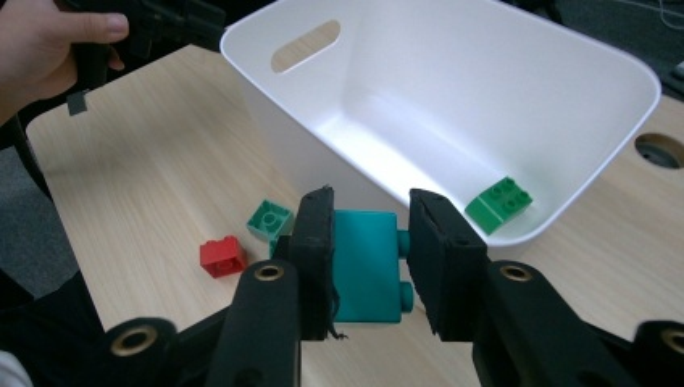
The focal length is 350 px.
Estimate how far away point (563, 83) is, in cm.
25.6
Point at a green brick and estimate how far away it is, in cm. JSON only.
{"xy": [499, 202], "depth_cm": 30.7}
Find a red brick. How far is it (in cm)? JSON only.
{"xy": [223, 257], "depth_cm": 28.9}
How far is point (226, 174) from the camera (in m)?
0.38
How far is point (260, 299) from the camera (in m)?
0.06
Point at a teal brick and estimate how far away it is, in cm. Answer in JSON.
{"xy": [367, 266], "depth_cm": 9.4}
